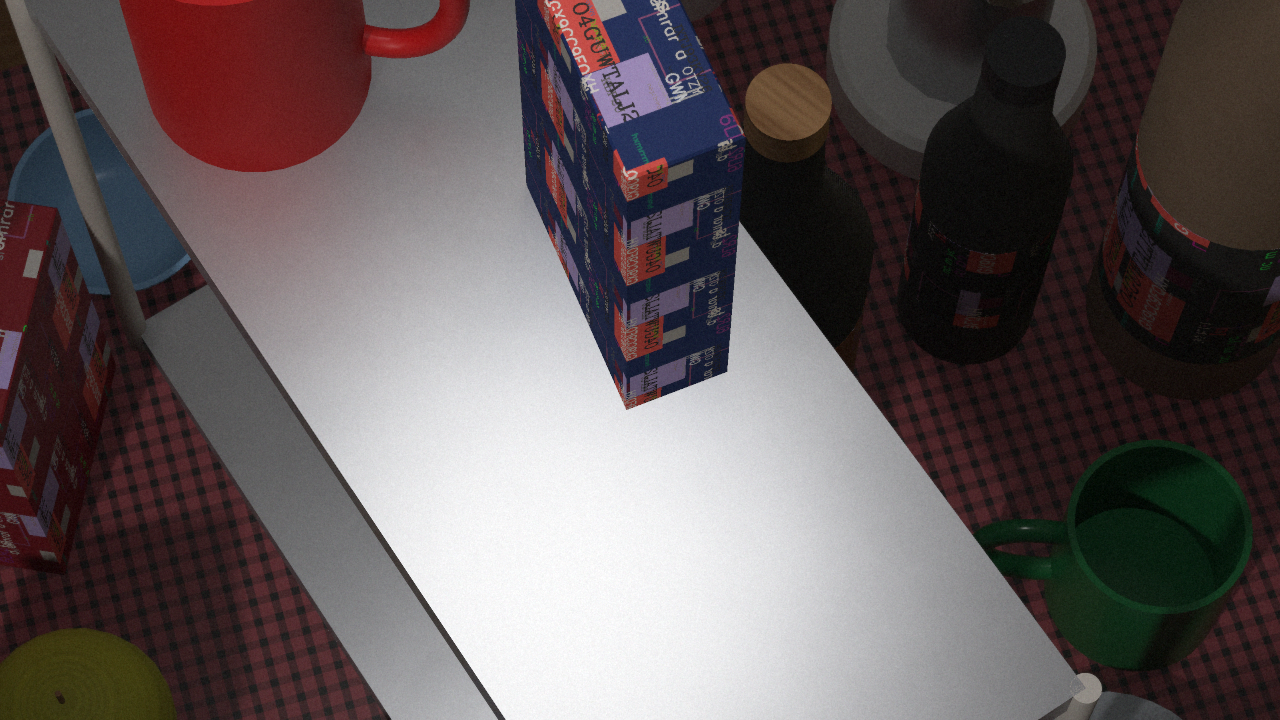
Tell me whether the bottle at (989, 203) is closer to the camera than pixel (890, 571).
No.

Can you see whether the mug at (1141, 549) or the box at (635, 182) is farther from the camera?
mug

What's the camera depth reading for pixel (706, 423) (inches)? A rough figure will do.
41

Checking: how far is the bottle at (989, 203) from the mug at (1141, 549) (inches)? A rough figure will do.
7

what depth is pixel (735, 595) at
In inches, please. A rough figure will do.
40

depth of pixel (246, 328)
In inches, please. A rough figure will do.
42

